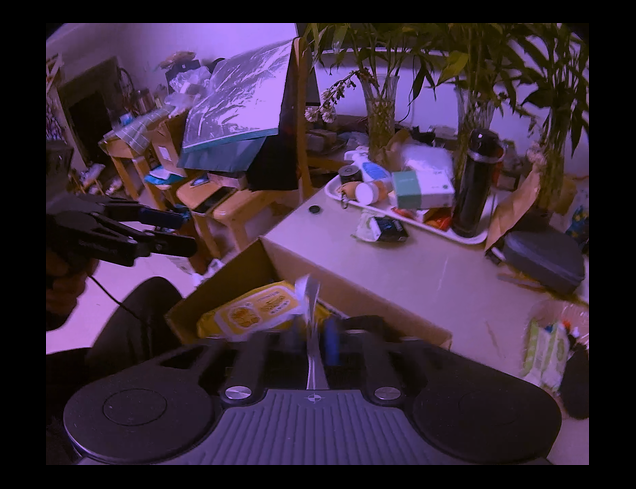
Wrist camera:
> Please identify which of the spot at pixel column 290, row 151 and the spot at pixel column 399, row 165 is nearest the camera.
spot at pixel column 399, row 165
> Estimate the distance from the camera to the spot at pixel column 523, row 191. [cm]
38.7
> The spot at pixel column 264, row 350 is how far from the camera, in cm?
7.7
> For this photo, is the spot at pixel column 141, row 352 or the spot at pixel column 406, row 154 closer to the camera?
spot at pixel column 141, row 352
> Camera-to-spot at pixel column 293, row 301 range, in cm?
28.1
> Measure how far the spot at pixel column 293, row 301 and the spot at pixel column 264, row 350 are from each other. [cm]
20.5
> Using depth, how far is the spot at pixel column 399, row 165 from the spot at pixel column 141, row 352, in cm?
69.5
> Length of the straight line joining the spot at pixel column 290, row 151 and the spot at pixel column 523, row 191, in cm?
73.3
